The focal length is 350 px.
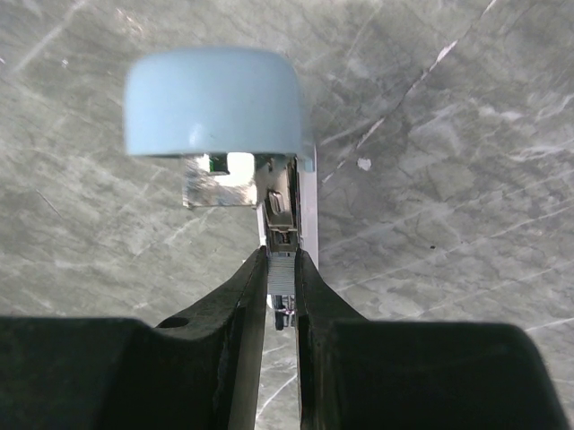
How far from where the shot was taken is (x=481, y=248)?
184 mm

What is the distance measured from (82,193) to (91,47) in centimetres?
7.5

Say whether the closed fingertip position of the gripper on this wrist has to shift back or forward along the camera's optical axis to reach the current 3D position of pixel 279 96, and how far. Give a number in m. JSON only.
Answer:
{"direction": "back", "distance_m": 0.099}

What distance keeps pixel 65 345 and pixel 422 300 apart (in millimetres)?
198

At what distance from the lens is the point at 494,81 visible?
0.480 feet

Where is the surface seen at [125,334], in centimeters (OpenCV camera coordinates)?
(-1.6, 1.2, 3.4)

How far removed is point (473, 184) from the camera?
16.8 centimetres

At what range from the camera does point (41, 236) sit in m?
0.202

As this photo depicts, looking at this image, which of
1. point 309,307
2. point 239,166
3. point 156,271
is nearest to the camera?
point 239,166

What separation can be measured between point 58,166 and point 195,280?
94 mm

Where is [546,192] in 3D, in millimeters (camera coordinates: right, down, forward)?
(121, -10, 167)

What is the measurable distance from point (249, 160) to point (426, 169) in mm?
124

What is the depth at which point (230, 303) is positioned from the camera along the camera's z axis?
8.8cm

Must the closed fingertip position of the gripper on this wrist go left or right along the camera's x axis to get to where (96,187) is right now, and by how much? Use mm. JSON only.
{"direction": "left", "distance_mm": 98}

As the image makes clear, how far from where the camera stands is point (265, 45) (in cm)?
14.7

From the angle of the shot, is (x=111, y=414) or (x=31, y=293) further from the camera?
(x=31, y=293)

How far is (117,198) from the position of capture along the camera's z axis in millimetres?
186

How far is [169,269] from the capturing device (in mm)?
206

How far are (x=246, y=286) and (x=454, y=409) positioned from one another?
0.076 meters

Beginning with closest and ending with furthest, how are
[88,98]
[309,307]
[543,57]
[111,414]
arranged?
[111,414]
[309,307]
[543,57]
[88,98]

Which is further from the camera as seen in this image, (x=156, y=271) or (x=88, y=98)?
(x=156, y=271)

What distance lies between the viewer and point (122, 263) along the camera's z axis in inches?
8.14

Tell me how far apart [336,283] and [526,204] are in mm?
104

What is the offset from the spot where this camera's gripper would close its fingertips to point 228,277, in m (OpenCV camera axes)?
(-0.033, 0.019, 0.056)

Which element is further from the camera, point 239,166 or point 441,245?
point 441,245

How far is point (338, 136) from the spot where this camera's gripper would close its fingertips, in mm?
61

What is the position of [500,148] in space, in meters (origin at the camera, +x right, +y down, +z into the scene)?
(0.094, -0.030, 0.159)
